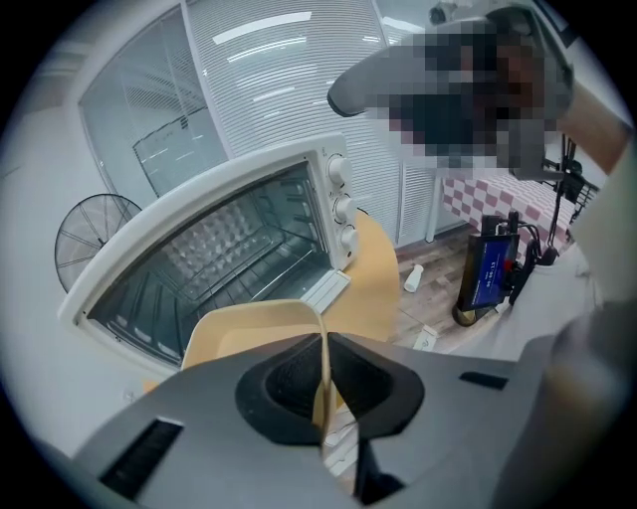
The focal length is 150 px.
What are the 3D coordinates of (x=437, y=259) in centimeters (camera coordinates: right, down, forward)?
(112.8, 4.1, 123.8)

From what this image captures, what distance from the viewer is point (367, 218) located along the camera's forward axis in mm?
524

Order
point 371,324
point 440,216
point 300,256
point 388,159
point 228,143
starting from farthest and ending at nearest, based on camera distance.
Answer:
point 440,216 → point 388,159 → point 228,143 → point 300,256 → point 371,324

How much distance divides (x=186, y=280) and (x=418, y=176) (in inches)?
58.89

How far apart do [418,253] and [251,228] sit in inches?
60.02

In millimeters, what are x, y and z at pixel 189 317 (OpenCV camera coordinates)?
(-323, 153, 284)

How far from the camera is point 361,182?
0.969m

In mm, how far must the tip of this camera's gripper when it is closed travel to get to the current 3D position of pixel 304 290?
201

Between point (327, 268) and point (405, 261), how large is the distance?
1.271m

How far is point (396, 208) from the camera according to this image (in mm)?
1160

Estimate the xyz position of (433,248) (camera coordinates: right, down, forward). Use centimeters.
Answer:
(118.2, -8.1, 135.8)

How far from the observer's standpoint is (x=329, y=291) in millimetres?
286

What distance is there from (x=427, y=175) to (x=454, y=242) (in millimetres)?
854

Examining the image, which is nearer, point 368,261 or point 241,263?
point 368,261

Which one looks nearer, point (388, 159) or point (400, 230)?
point (388, 159)

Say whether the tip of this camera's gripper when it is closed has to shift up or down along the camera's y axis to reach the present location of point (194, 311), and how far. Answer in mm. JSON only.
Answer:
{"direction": "down", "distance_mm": 89}

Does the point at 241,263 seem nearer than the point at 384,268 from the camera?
No

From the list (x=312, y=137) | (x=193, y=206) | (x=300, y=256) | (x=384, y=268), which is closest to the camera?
(x=193, y=206)

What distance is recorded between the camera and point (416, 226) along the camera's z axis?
133.9cm

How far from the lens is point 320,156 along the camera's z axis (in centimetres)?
17.8

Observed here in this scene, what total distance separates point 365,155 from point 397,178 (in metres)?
0.326

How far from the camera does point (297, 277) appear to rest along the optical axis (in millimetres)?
340

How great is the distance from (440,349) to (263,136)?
167.8cm

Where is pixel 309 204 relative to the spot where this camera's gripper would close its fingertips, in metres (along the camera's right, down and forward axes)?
(-0.027, -0.136, 0.123)

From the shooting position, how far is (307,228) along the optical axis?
28.3 cm

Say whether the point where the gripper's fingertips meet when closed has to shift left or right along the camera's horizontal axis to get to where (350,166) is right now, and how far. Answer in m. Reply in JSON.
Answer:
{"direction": "right", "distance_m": 0.037}

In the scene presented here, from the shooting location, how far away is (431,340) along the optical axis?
0.198m
